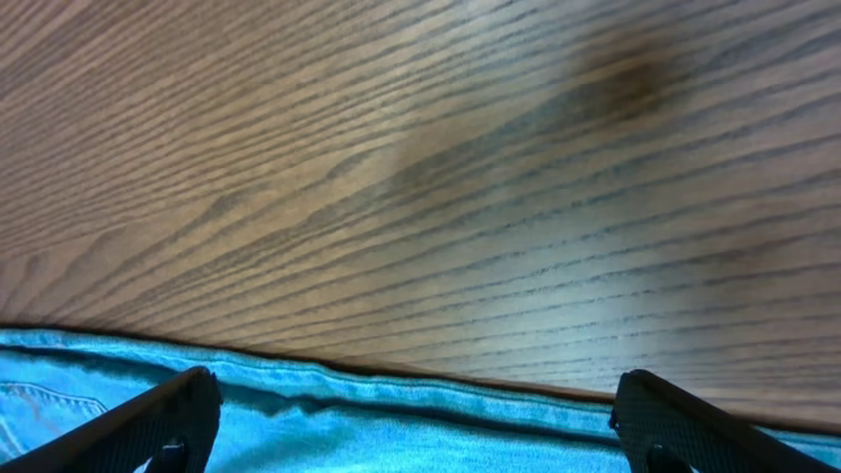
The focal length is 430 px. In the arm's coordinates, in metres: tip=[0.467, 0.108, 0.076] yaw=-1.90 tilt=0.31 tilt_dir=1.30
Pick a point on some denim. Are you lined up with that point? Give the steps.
Denim: pixel (313, 418)
Spot straight below the gripper: (483, 238)
Error right in the image ≈ -0.078 m
Error up in the image ≈ -0.111 m
Image right, in the arm's axes = (cos(yaw), sin(yaw)) = (cos(-1.90), sin(-1.90)) = (-0.323, -0.946)
Image up, in the arm's axes = (-sin(yaw), cos(yaw)) = (0.946, -0.323)
Move = error right · image right + error up · image up = -0.078 · (-0.323, -0.946) + (-0.111) · (0.946, -0.323) = (-0.080, 0.110) m
Goal = tip + move = (0.467, 0.108) + (-0.080, 0.110) = (0.387, 0.218) m
Length of the move = √((-0.080)² + 0.110²) = 0.136 m
Lined up (within 0.02 m)? 0.136 ≥ 0.02, so no
